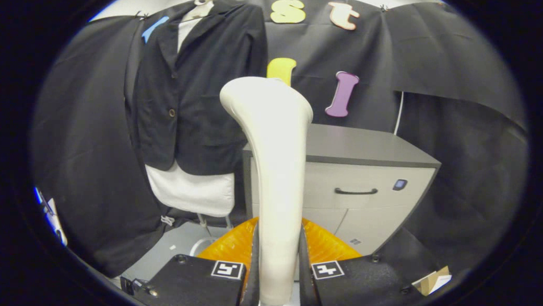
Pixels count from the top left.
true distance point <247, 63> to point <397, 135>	0.954 meters
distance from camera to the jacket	0.427 meters
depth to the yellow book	no yellow book visible
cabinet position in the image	<361, 170>
